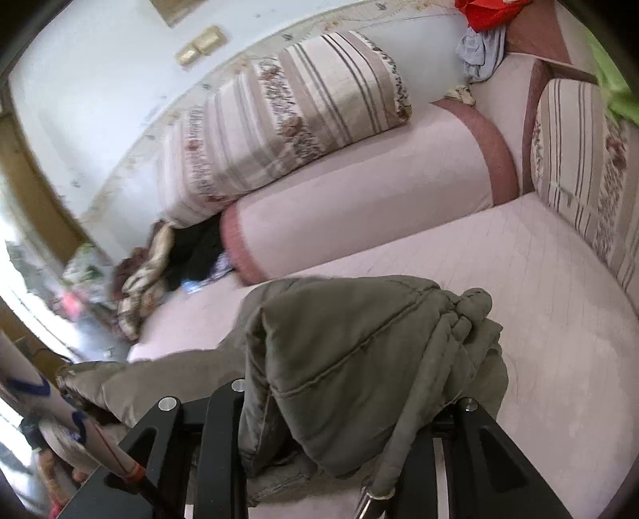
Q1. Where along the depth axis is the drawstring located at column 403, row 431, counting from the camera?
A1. 5.4 cm

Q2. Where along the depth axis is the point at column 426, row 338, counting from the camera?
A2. 6.8 cm

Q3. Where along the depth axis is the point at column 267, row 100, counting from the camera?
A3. 47.7 cm

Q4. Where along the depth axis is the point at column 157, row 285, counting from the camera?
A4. 79.9 cm

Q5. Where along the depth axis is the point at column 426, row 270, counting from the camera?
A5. 44.7 cm

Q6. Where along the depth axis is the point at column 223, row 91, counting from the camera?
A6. 52.9 cm

